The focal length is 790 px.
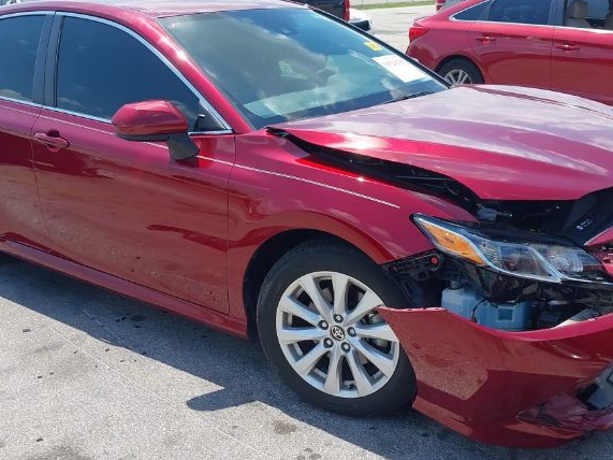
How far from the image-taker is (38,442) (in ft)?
10.5

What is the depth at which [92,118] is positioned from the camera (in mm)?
3924

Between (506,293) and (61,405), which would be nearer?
(506,293)

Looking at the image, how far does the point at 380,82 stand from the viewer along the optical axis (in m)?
4.06

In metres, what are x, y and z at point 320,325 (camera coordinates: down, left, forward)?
(0.38, -0.06, 3.19)

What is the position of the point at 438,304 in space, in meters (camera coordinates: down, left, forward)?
(0.28, -0.49, 2.92)

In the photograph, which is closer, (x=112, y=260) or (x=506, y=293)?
(x=506, y=293)

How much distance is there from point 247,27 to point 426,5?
112ft

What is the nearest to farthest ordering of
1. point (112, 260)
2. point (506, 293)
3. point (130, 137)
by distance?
point (506, 293), point (130, 137), point (112, 260)

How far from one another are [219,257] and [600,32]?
18.9ft

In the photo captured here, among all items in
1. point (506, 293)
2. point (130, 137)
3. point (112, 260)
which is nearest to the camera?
point (506, 293)

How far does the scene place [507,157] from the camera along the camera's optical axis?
292 cm

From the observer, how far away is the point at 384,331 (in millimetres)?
3018

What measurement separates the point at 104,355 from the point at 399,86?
6.64ft

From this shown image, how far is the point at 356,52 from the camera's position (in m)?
4.28

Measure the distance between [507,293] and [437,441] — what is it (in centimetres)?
73

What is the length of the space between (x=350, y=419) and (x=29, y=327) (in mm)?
1976

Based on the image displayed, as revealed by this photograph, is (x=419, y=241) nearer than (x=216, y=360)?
Yes

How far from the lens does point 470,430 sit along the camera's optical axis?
2.84m

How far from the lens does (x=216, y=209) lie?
3.41 meters

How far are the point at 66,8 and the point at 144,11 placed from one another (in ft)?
1.85

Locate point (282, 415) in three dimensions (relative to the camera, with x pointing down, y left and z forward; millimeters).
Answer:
(776, 99, 3325)

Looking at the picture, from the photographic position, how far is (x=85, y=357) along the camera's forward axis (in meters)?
3.91
